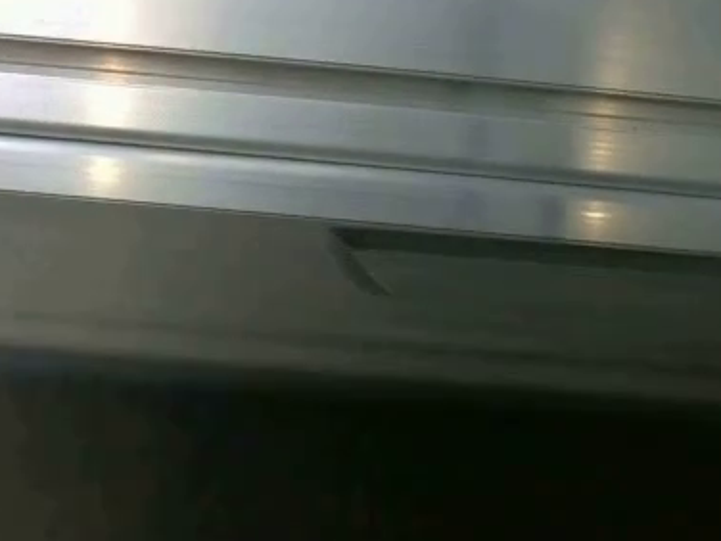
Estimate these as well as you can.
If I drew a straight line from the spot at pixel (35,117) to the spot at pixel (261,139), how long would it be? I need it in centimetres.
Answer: 6 cm
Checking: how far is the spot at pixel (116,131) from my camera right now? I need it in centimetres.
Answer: 21 cm
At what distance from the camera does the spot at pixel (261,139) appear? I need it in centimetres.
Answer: 21 cm
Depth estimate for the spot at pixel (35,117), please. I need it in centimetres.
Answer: 21 cm
